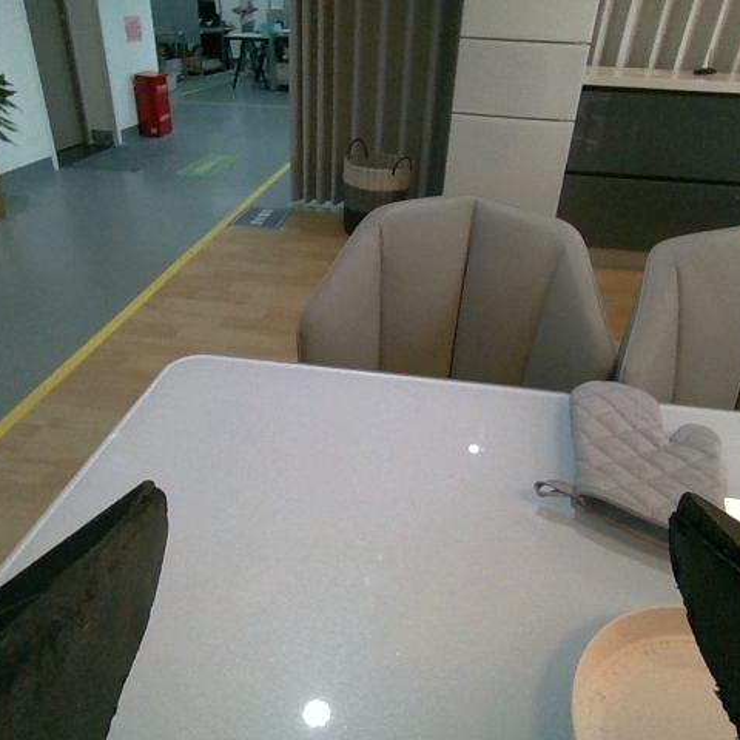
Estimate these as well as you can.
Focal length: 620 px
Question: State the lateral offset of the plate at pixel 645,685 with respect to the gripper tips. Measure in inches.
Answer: Roughly 7.9 inches to the right.

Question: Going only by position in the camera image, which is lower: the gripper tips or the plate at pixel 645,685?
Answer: The plate at pixel 645,685 is lower in the camera image.

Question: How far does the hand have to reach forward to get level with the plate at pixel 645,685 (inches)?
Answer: Approx. 7.7 inches.

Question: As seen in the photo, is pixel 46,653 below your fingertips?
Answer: Yes.

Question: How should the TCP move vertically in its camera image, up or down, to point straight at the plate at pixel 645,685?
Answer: Nudge it down.

